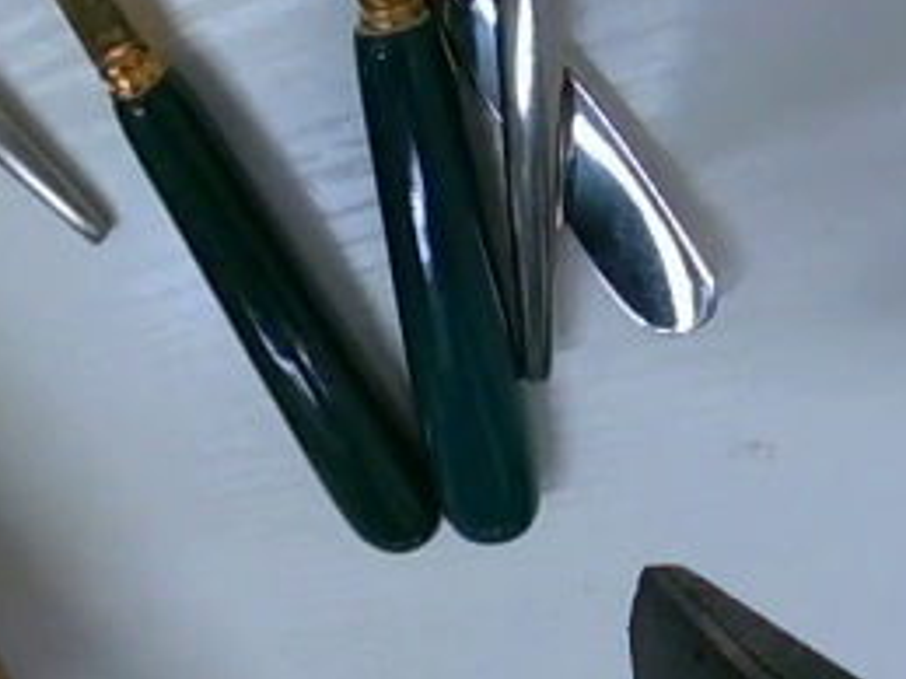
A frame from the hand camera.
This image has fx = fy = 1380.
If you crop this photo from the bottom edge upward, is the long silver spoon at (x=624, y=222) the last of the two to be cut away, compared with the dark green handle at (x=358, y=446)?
yes
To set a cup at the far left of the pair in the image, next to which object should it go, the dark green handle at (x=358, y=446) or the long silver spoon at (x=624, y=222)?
the dark green handle
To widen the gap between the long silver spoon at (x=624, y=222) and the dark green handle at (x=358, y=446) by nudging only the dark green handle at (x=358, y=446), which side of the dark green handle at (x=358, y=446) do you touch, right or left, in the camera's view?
right
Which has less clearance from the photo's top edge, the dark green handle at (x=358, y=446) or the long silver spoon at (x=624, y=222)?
the long silver spoon
